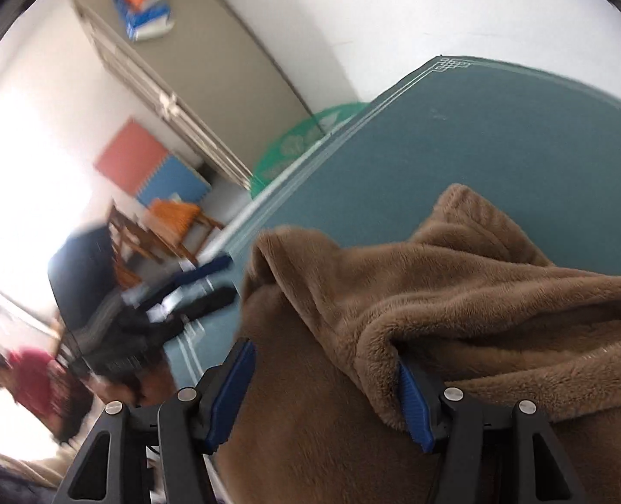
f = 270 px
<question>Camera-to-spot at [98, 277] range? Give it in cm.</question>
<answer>Estimated at 20.5 centimetres.</answer>
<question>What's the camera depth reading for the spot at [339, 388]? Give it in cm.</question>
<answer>Somewhere near 14.4 centimetres.</answer>
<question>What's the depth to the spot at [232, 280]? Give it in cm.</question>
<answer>32.5 centimetres from the camera.</answer>
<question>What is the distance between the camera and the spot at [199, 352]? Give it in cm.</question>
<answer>The camera is 29.1 centimetres from the spot at [199, 352].</answer>
